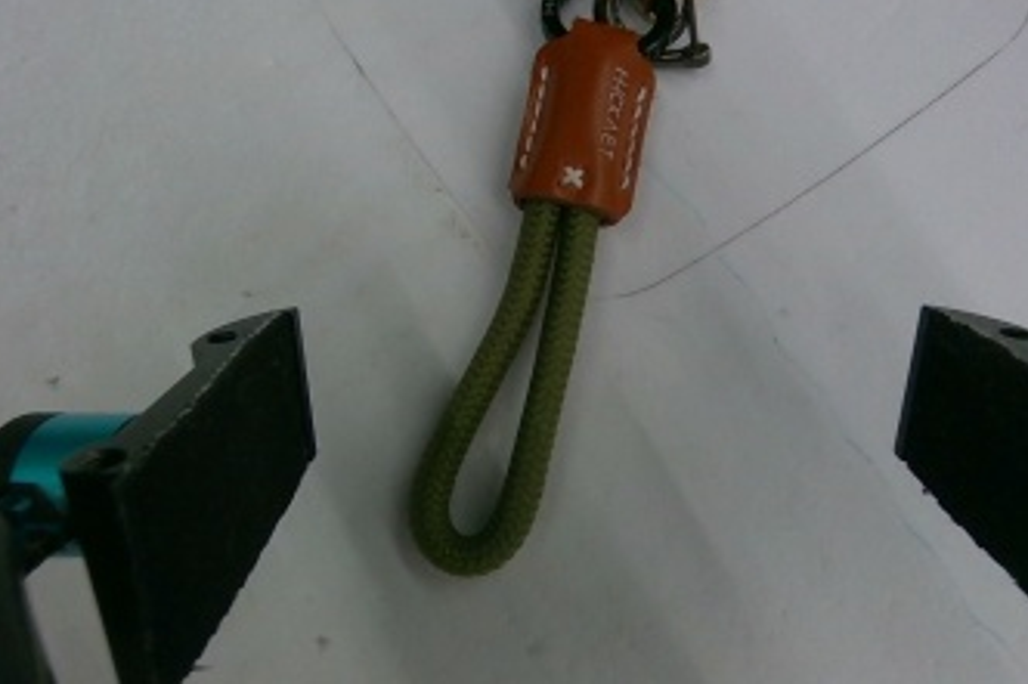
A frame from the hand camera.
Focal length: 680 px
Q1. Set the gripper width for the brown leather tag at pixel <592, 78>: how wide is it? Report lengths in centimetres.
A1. 2.2 cm

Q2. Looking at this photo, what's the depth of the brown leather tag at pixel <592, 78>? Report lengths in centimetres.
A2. 12.3 cm

